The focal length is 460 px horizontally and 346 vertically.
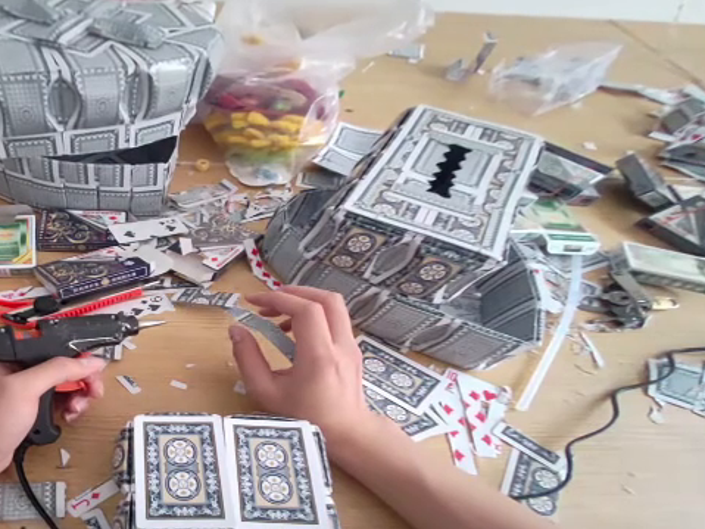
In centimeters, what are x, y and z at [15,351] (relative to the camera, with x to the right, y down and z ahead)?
(-19.1, 6.1, 22.7)

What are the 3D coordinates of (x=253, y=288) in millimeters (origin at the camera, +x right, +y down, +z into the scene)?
(-85, 25, 461)

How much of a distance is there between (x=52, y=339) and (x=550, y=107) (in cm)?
87.7

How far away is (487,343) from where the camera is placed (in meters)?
0.444

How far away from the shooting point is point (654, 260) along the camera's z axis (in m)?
0.679

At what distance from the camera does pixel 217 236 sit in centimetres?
47.0

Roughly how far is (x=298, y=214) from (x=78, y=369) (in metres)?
0.303

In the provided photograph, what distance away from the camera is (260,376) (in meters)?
0.321

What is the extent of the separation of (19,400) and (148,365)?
143 mm

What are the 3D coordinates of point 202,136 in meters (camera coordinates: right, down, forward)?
(-0.171, -0.205, 0.592)

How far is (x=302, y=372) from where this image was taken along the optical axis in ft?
1.010

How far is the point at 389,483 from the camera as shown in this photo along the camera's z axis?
0.319 m

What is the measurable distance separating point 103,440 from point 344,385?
7.07 inches

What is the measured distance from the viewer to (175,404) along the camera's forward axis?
0.330m

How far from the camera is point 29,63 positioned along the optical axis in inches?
12.77

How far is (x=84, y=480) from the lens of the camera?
0.835 feet

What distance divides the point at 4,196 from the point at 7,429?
36.4 centimetres
